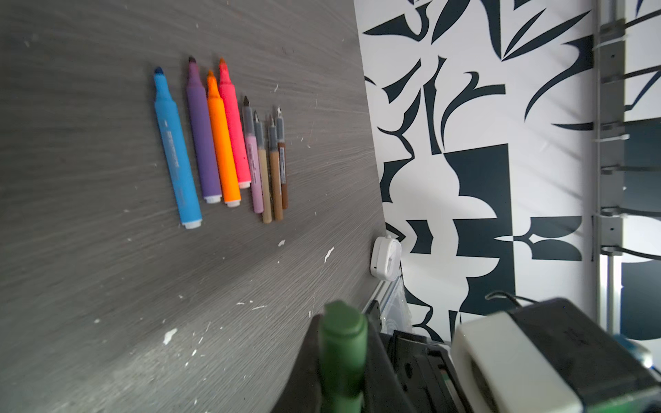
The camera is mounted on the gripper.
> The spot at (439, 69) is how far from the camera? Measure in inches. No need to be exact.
22 inches
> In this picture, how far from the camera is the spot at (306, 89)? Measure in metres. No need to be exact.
0.37 metres
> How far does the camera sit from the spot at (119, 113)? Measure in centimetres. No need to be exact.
17 centimetres
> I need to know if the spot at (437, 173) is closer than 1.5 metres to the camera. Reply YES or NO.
YES
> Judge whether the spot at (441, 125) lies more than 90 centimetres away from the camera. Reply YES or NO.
NO
